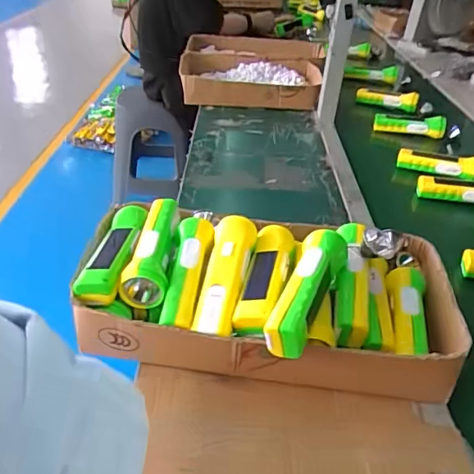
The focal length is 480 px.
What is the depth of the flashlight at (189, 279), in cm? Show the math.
Opposite edges: (199, 217), (175, 326)
Real span ≈ 13.1 cm
Span in pixels = √((199 - 175)² + (326 - 217)²) = 112 px
Distance = focal length × real span / span in pixels = 480 × 13.1 / 112 = 56.1 cm
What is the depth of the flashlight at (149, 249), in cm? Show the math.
Opposite edges: (160, 199), (138, 309)
Real span ≈ 13.7 cm
Span in pixels = √((160 - 138)² + (309 - 199)²) = 112 px
Distance = focal length × real span / span in pixels = 480 × 13.7 / 112 = 58.7 cm
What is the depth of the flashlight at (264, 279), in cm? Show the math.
Opposite edges: (283, 225), (249, 335)
Real span ≈ 13.2 cm
Span in pixels = √((283 - 249)² + (335 - 225)²) = 115 px
Distance = focal length × real span / span in pixels = 480 × 13.2 / 115 = 55.1 cm
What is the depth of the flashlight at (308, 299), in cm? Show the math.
Opposite edges: (334, 230), (277, 356)
Real span ≈ 14.8 cm
Span in pixels = √((334 - 277)² + (356 - 230)²) = 138 px
Distance = focal length × real span / span in pixels = 480 × 14.8 / 138 = 51.5 cm
